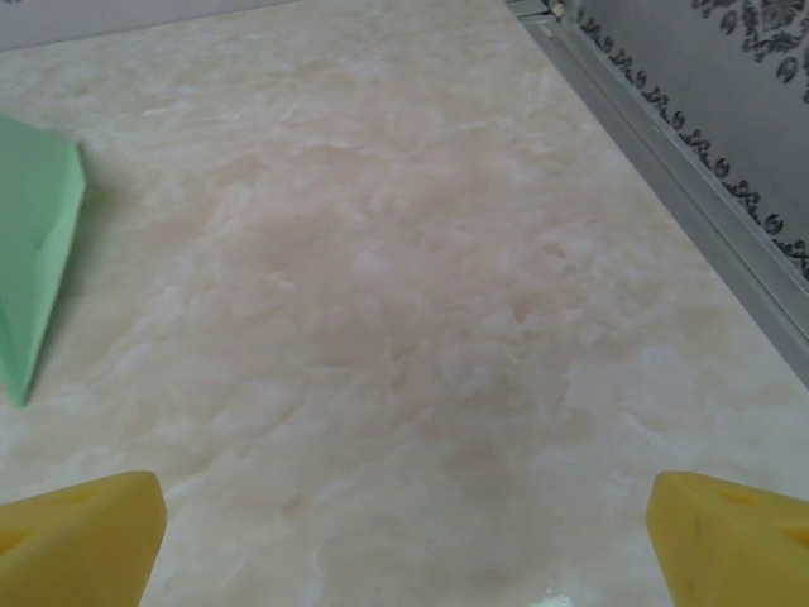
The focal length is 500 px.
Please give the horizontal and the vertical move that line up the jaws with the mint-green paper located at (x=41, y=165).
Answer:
left 23.3 cm / up 1.8 cm
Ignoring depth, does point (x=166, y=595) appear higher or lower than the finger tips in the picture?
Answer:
lower
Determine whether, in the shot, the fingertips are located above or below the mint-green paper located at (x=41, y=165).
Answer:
below
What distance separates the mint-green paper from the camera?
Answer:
approximately 31.5 cm
